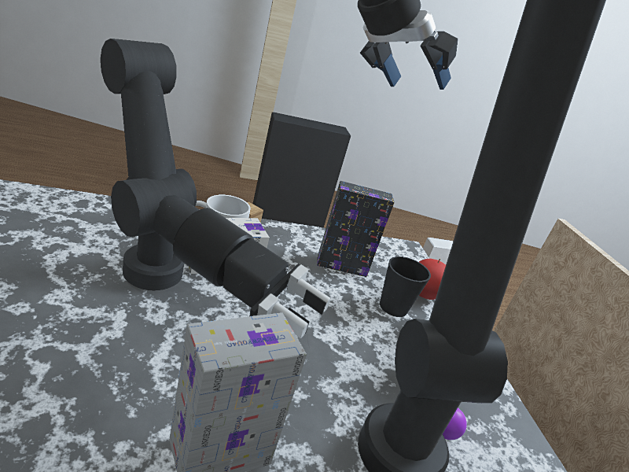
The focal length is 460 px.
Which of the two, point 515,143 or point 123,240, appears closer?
point 515,143

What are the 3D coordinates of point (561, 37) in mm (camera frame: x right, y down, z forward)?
(203, -163, 381)

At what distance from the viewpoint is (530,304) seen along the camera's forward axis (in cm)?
119.3

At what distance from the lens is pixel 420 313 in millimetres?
844

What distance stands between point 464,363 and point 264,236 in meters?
0.432

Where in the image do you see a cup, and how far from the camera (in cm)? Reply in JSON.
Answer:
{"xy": [402, 287], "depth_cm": 77.8}

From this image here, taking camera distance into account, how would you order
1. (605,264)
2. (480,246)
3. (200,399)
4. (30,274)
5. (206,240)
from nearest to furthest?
1. (200,399)
2. (480,246)
3. (206,240)
4. (30,274)
5. (605,264)

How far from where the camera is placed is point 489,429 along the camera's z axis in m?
0.643

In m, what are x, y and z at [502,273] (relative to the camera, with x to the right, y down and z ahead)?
(0.176, 0.035, 0.436)

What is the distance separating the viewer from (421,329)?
0.470 m

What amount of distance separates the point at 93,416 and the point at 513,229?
18.95 inches

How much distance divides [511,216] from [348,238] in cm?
46.0

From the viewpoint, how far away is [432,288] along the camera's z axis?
0.850 meters

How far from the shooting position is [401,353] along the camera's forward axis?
50.5cm

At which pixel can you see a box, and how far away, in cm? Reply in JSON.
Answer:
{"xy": [233, 392], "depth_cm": 41.9}

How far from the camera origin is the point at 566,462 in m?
1.020

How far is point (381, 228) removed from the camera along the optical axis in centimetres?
85.2

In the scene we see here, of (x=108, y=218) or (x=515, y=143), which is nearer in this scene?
(x=515, y=143)

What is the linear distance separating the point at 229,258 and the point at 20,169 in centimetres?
246.4
